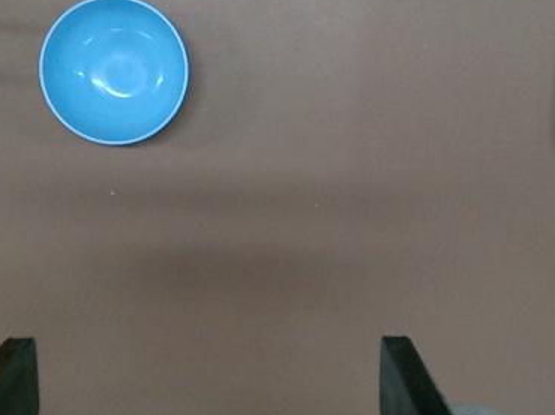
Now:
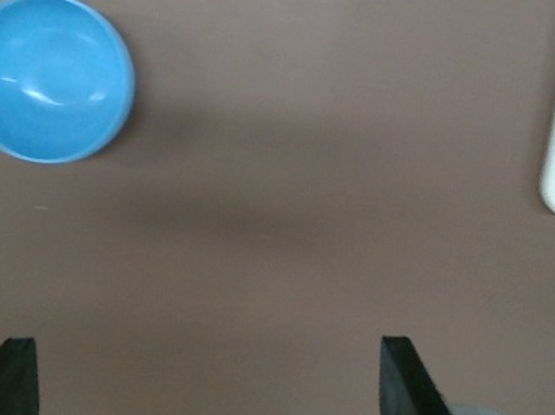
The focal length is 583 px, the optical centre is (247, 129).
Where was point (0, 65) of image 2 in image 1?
[72, 62]
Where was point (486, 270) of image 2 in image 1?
[526, 221]
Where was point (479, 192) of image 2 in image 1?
[510, 147]
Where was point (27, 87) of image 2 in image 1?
[96, 80]
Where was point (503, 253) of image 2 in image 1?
[539, 204]
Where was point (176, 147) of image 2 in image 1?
[229, 127]
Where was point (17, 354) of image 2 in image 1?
on the gripper
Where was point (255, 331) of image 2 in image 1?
[314, 295]
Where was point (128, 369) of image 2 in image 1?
[199, 339]
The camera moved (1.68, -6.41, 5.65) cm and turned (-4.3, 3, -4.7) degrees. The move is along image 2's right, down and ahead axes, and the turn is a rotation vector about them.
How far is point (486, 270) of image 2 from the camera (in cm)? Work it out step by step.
Same point in image 1: (526, 221)
Lens distortion: small
With the camera's turn undone = (526, 221) rotated by (4.3, -3, 4.7) degrees = (480, 196)
Disparity in y = 196 − 270 = -74 px
Pixels from centre = 196 − 129 = 67 px
Depth = (focal length × move down − pixels from centre × move ahead) ÷ disparity = (583 × (-6.41) − 67 × 5.65) ÷ (-74) = (-3737.03 − 378.55) ÷ (-74) = -4115.58 ÷ (-74) = 55.6 cm
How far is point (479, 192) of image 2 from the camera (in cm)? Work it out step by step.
Same point in image 1: (510, 147)
Lens distortion: small
With the camera's turn undone = (510, 147) rotated by (4.3, -3, 4.7) degrees = (473, 123)
Disparity in y = 123 − 192 = -69 px
Pixels from centre = 123 − 129 = -6 px
Depth = (focal length × move down − pixels from centre × move ahead) ÷ disparity = (583 × (-6.41) − (-6) × 5.65) ÷ (-69) = (-3737.03 − (-33.9)) ÷ (-69) = -3703.13 ÷ (-69) = 53.7 cm
